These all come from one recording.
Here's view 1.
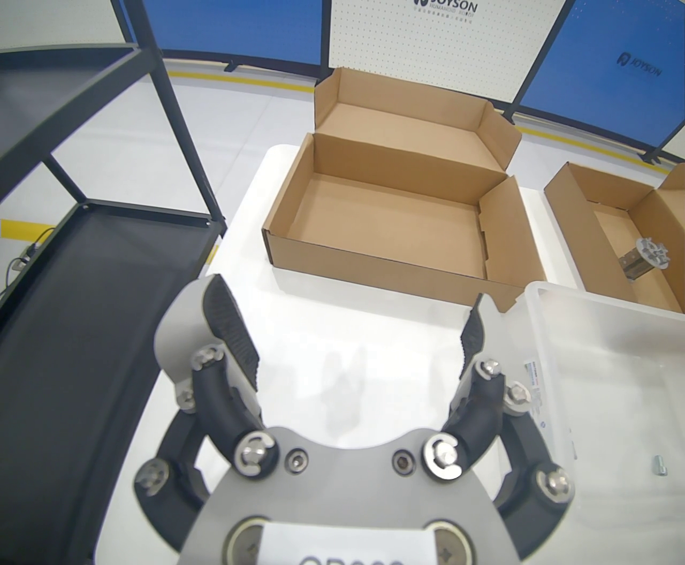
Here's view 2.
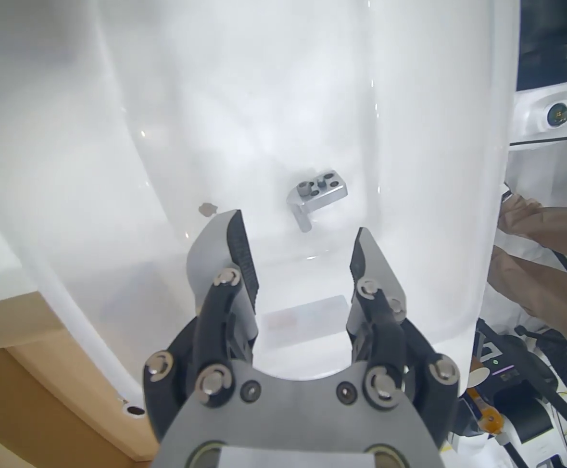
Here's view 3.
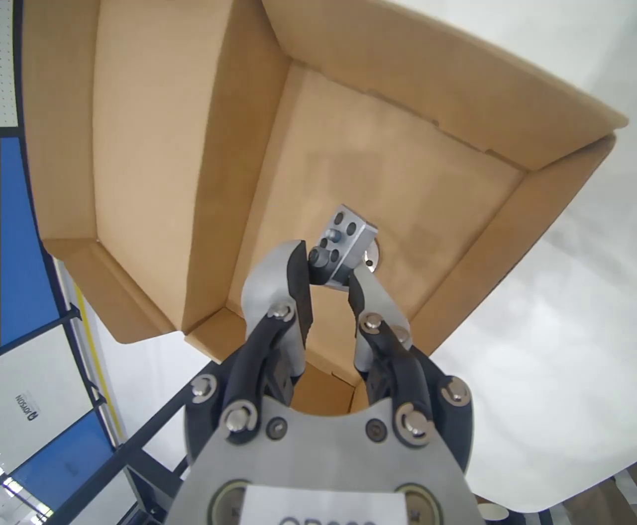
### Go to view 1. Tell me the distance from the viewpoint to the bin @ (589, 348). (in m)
0.317

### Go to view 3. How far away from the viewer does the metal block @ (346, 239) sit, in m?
0.123

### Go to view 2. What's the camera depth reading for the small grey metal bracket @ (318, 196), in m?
0.157

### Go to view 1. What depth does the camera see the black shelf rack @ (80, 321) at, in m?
0.372

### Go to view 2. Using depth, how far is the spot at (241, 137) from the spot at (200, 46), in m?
0.057

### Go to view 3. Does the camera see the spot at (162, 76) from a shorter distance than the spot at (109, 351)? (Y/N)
Y

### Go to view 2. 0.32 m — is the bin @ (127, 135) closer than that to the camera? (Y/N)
Y

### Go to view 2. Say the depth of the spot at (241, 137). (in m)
0.159

